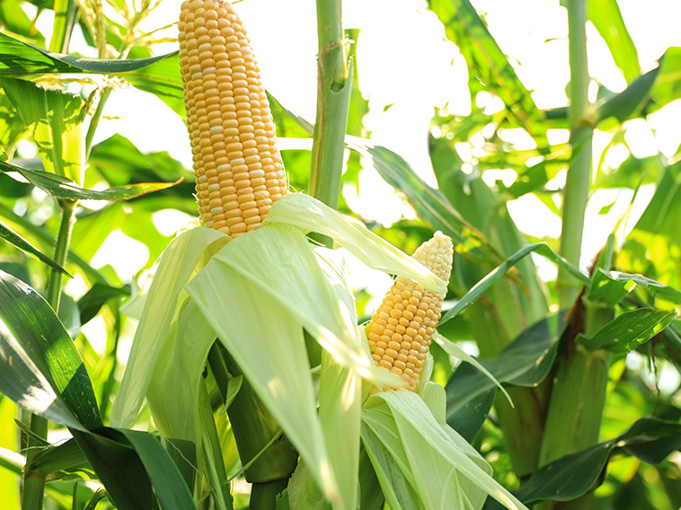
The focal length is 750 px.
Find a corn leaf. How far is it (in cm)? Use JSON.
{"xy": [271, 329], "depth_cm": 34.5}
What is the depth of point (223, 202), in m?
0.426
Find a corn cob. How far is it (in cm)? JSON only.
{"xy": [226, 118], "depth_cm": 42.6}
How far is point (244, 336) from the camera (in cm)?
34.3
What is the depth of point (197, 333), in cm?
39.5
